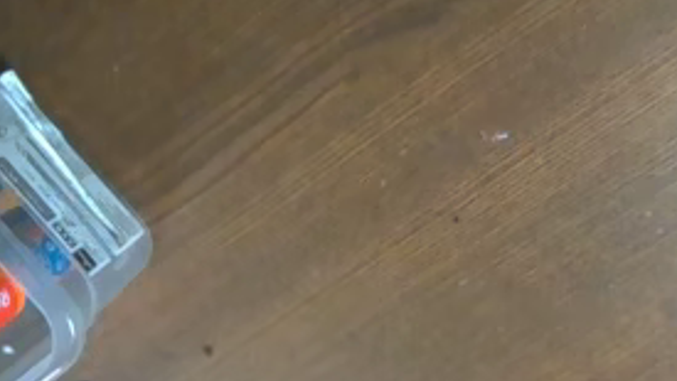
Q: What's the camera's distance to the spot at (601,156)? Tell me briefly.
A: Estimated at 0.349 m.
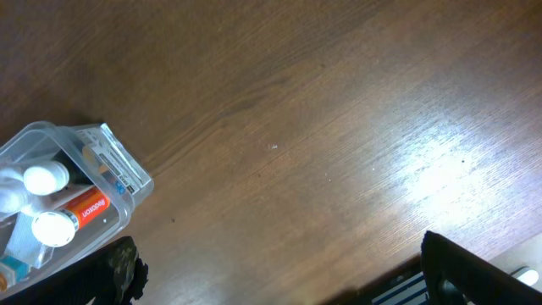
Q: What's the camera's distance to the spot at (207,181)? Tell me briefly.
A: Estimated at 0.373 m.
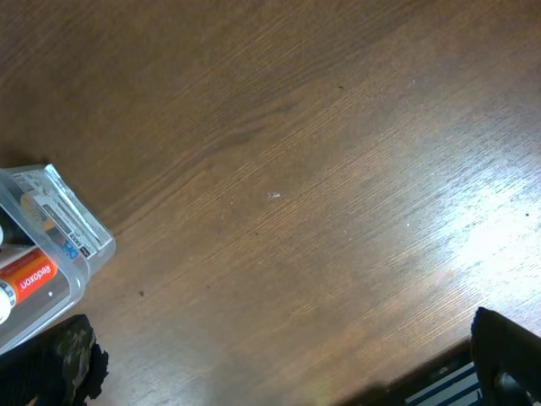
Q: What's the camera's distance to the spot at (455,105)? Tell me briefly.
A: Estimated at 0.338 m.
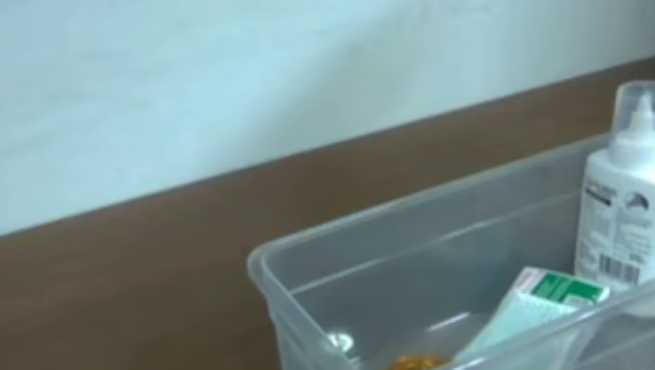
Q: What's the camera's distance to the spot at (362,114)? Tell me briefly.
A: Estimated at 0.750 m.
